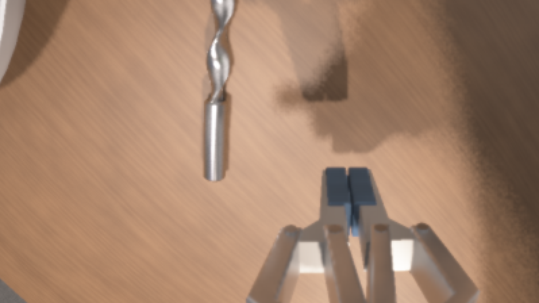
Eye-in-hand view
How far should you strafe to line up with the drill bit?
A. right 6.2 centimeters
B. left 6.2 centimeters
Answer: B
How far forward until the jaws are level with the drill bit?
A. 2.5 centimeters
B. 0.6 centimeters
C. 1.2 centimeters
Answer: A
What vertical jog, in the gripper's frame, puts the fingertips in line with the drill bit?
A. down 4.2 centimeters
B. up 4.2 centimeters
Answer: B
